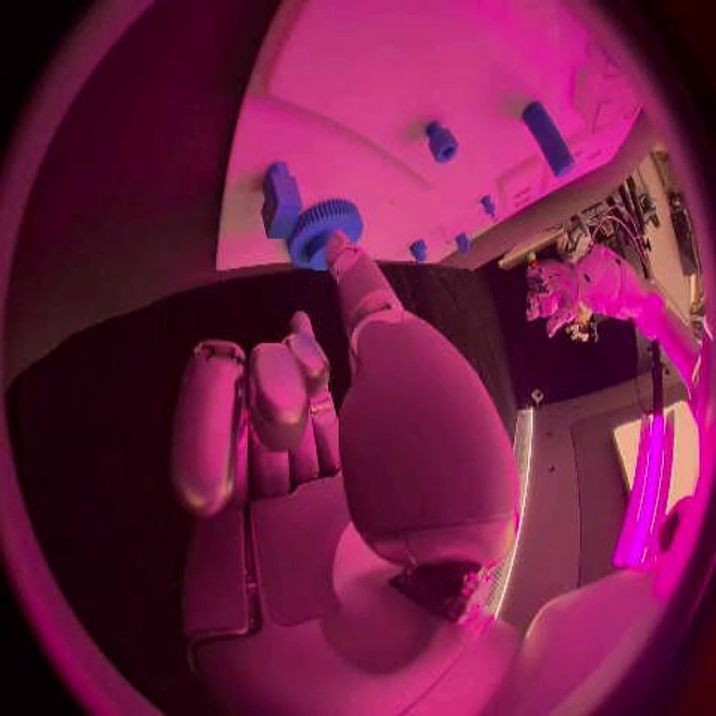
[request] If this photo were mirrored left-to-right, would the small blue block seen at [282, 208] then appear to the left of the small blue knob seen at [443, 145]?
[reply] no
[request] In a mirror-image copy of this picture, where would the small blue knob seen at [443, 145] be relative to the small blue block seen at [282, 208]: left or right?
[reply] left
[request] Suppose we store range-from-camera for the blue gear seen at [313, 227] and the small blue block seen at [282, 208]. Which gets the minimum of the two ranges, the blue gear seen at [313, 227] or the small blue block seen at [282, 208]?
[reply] the small blue block
